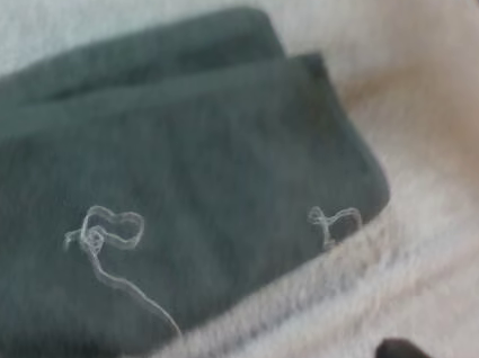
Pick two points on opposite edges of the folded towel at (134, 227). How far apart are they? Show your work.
Real size ≈ 14.4 cm
Opposite edges: (63, 54), (177, 331)
Size in pixels = sqrt((177 - 63)^2 + (331 - 54)^2) = 300 px
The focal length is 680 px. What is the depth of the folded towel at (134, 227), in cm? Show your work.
Depth = focal length * real size / size in pixels = 680 * 14.4 / 300 = 32.6 cm
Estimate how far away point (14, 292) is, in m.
0.275
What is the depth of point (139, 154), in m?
0.338
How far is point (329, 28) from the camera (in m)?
0.500
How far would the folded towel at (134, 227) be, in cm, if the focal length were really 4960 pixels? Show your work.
Depth = focal length * real size / size in pixels = 4960 * 14.4 / 300 = 238.1 cm
